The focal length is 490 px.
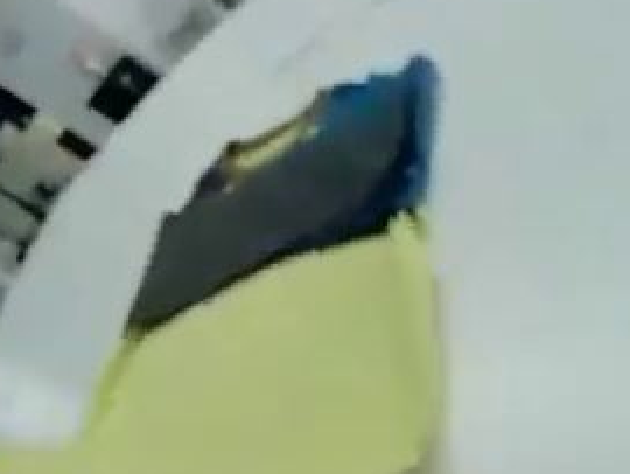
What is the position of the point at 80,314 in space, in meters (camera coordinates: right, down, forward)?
(-0.342, 0.108, 0.653)

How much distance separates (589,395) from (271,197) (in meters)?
0.281

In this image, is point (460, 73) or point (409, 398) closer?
point (409, 398)

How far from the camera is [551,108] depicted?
0.242m

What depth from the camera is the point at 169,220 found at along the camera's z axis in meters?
0.527

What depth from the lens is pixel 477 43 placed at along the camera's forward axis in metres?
0.328

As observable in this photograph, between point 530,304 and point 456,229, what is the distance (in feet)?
0.213

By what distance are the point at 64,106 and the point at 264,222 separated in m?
3.316

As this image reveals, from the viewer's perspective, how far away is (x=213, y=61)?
99.4 centimetres

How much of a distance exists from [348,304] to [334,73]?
0.989ft

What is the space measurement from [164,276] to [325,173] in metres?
0.183

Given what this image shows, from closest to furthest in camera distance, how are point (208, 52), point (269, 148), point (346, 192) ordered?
point (346, 192), point (269, 148), point (208, 52)

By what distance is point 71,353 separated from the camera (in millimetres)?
583

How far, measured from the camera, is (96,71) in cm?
267.2

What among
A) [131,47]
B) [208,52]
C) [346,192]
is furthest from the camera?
[131,47]

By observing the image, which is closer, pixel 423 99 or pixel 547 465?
pixel 547 465

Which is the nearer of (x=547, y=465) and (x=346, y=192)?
(x=547, y=465)

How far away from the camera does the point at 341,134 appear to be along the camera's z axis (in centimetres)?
37.1

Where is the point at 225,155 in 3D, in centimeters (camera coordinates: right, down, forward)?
(-9.2, -8.7, 50.8)

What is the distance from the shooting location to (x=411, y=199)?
0.276m

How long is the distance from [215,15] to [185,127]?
2625 mm

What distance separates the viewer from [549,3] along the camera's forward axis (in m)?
0.291

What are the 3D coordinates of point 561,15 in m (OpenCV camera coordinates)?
(0.170, -0.152, 0.277)
